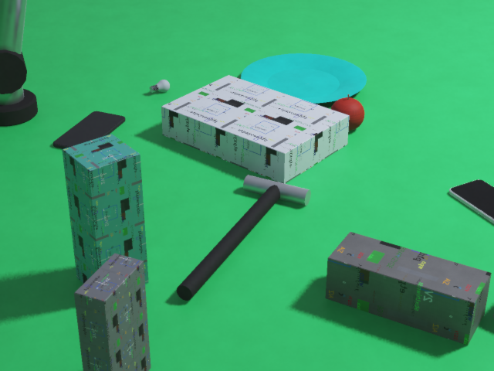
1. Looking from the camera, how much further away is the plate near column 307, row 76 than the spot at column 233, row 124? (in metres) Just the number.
0.32
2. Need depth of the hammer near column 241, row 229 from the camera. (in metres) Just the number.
1.36
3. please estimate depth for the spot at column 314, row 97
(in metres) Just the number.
1.82
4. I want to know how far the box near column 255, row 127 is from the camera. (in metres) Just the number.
1.57
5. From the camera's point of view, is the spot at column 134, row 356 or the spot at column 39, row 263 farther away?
spot at column 39, row 263
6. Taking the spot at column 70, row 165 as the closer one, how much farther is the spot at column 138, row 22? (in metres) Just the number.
1.03
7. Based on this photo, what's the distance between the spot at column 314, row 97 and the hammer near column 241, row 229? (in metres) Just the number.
0.54
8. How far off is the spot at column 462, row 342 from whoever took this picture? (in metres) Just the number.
1.16
